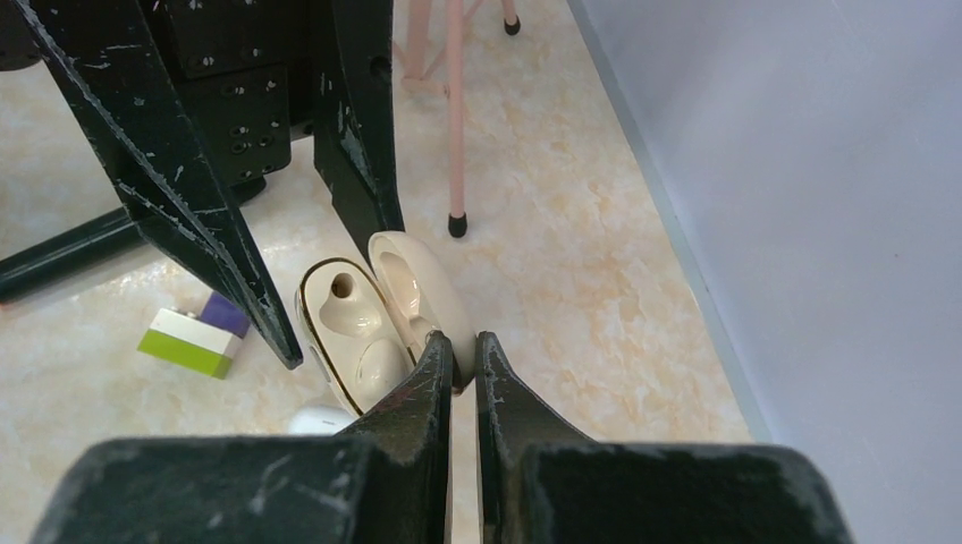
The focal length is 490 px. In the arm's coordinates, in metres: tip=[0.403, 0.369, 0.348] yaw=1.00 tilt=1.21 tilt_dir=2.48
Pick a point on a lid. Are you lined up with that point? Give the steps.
Lid: at (422, 297)
Going straight down, the gripper lands at: (391, 411)
Error right in the image ≈ -0.015 m (measured parallel to the ground, though from here the point appears right of the landing spot)
Error up in the image ≈ 0.011 m
Image right, in the arm's axes = (cos(yaw), sin(yaw)) = (cos(1.00), sin(1.00)) = (0.540, 0.841)
Image up, in the arm's axes = (-sin(yaw), cos(yaw)) = (-0.841, 0.540)
Move = error right · image right + error up · image up = -0.015 · (0.540, 0.841) + 0.011 · (-0.841, 0.540) = (-0.017, -0.007) m
New position = tip + move = (0.403, 0.369) + (-0.017, -0.007) = (0.386, 0.362) m
Length of the move = √((-0.017)² + (-0.007)²) = 0.018 m
Lined up (within 0.02 m)? 0.018 < 0.02, so yes
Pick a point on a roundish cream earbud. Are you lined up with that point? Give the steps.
Roundish cream earbud: at (386, 365)
Going straight down, the gripper lands at: (391, 411)
Error right in the image ≈ -0.023 m
Error up in the image ≈ -0.008 m (measured parallel to the ground, though from here the point appears above the landing spot)
Image right, in the arm's axes = (cos(yaw), sin(yaw)) = (cos(1.00), sin(1.00)) = (0.540, 0.841)
Image up, in the arm's axes = (-sin(yaw), cos(yaw)) = (-0.841, 0.540)
Move = error right · image right + error up · image up = -0.023 · (0.540, 0.841) + (-0.008) · (-0.841, 0.540) = (-0.006, -0.024) m
New position = tip + move = (0.403, 0.369) + (-0.006, -0.024) = (0.397, 0.345) m
Length of the move = √((-0.006)² + (-0.024)²) = 0.025 m
Lined up (within 0.02 m)? 0.025 ≥ 0.02, so no
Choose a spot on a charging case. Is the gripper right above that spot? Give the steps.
Charging case: at (369, 317)
Going straight down, the gripper lands at: (391, 411)
Error right in the image ≈ -0.030 m
Error up in the image ≈ 0.007 m
Image right, in the arm's axes = (cos(yaw), sin(yaw)) = (cos(1.00), sin(1.00)) = (0.540, 0.841)
Image up, in the arm's axes = (-sin(yaw), cos(yaw)) = (-0.841, 0.540)
Move = error right · image right + error up · image up = -0.030 · (0.540, 0.841) + 0.007 · (-0.841, 0.540) = (-0.022, -0.021) m
New position = tip + move = (0.403, 0.369) + (-0.022, -0.021) = (0.381, 0.348) m
Length of the move = √((-0.022)² + (-0.021)²) = 0.030 m
Lined up (within 0.02 m)? 0.030 ≥ 0.02, so no
